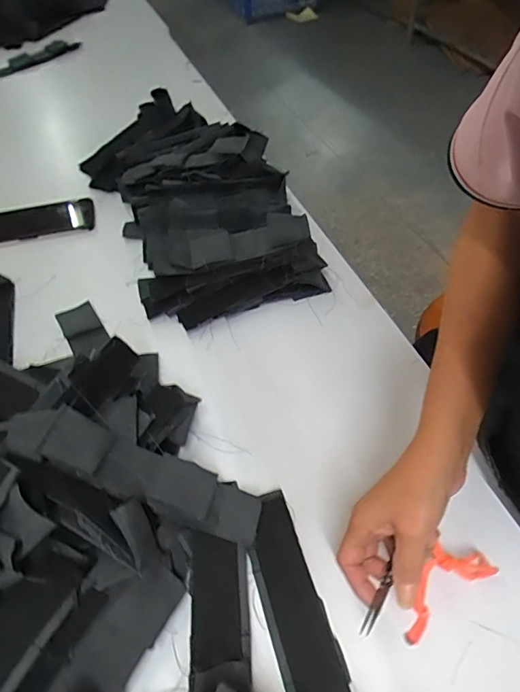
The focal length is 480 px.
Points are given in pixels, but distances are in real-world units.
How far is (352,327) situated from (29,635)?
0.435 metres

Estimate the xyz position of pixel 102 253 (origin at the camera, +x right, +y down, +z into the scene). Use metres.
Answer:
(-0.231, -0.136, 0.698)

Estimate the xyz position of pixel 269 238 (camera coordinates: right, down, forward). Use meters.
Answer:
(0.012, -0.130, 0.577)

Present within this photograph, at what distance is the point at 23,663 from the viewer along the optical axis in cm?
32.1

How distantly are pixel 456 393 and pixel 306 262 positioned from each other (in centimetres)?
30.0

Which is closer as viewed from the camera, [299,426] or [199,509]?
[199,509]

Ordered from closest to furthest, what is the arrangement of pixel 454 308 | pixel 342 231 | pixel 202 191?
1. pixel 454 308
2. pixel 202 191
3. pixel 342 231

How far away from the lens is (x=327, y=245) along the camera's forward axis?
25.36 inches

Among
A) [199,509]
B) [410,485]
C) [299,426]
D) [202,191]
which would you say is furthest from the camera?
[202,191]

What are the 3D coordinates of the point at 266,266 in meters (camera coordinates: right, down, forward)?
(0.008, -0.099, 0.589)

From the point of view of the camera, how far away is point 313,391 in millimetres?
542

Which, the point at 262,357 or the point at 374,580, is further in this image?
the point at 262,357

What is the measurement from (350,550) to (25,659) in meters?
0.236

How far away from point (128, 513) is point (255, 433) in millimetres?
184

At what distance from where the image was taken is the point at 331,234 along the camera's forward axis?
1.833m

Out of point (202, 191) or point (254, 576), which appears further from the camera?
point (202, 191)

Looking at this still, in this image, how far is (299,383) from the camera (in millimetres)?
551

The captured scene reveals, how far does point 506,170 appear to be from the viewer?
28.3cm

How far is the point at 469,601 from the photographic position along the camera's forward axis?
39.2 cm

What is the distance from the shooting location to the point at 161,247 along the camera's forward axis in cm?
60.5

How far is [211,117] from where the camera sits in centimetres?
81.8

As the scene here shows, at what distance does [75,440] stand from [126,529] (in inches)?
3.64

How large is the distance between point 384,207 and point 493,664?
1.830 m
